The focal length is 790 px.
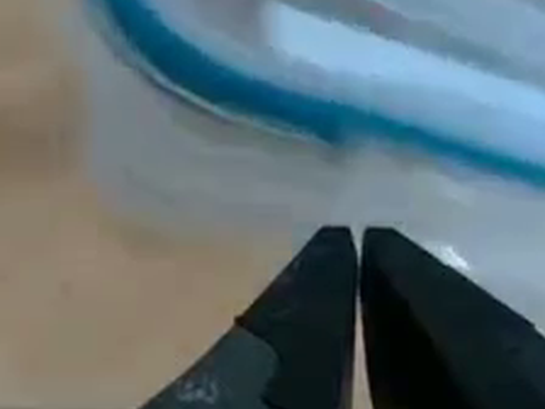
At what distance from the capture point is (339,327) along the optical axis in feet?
0.247

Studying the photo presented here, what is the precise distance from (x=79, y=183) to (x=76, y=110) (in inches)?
0.79

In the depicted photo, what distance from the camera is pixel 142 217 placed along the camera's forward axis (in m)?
0.198

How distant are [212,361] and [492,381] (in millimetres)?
23

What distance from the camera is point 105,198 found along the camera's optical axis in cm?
19.5

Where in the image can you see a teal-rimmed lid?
(424, 18)

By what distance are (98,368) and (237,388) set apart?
12.3 cm

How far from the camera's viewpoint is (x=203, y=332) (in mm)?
196

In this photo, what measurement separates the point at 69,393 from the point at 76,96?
73 millimetres

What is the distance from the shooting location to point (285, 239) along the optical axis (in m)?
0.219

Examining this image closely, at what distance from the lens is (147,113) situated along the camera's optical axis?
0.689ft

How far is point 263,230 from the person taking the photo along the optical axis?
21.6 centimetres

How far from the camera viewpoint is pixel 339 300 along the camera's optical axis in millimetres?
80

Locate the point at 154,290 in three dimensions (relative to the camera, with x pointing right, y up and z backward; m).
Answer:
(-0.029, -0.020, -0.193)

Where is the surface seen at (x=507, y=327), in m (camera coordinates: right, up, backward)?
(0.021, -0.011, -0.074)
